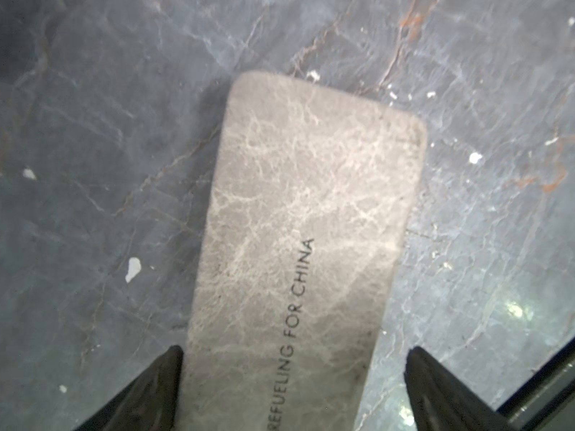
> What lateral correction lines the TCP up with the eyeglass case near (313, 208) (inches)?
right: 0.2
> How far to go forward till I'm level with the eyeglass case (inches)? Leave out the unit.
0.3
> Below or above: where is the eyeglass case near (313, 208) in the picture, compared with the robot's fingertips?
above
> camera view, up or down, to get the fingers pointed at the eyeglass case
up
